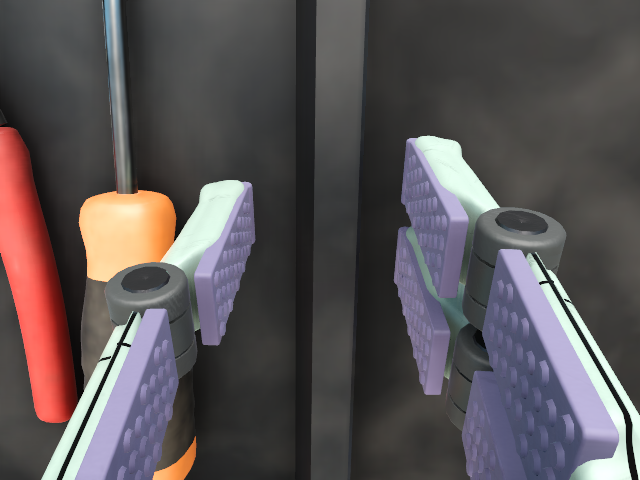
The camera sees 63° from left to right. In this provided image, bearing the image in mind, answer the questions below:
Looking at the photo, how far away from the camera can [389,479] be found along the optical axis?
0.206m

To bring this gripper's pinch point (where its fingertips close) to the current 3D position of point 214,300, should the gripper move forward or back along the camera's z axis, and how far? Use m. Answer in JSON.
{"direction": "back", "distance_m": 0.027}

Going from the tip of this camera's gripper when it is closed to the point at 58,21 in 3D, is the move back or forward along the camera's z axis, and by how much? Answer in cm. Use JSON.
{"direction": "forward", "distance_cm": 2.2}

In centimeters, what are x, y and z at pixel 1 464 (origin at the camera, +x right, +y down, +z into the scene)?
(-12.4, 8.7, 20.2)

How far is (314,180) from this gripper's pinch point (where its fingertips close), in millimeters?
19

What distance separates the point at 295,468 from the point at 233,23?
0.525 ft

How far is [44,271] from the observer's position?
165 millimetres

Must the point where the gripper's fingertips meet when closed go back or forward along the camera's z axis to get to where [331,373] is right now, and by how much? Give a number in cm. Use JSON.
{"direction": "forward", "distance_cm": 2.7}

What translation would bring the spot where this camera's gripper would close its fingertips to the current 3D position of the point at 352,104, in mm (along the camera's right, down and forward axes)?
(7, -36, 3)

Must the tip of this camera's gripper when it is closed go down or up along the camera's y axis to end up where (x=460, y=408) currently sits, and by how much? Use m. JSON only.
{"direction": "down", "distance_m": 0.034}

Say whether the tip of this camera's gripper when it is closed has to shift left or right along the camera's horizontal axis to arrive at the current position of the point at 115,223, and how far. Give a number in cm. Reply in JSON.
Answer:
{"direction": "left", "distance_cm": 5.9}

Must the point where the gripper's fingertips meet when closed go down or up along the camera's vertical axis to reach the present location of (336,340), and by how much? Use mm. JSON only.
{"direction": "down", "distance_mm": 29}

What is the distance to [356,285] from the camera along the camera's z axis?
0.149 m

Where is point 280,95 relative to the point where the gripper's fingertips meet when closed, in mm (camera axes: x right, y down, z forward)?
(-14, -45, 28)

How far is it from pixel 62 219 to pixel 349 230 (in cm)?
9.7

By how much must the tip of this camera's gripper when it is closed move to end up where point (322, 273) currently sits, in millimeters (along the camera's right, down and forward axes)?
(-1, 9, 17)

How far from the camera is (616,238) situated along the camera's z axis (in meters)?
0.175

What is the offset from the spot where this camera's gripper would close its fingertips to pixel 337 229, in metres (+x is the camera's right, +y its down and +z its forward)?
(0.003, -0.004, 0.013)

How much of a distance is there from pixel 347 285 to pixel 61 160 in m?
0.099

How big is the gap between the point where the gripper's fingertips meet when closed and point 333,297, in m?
0.025
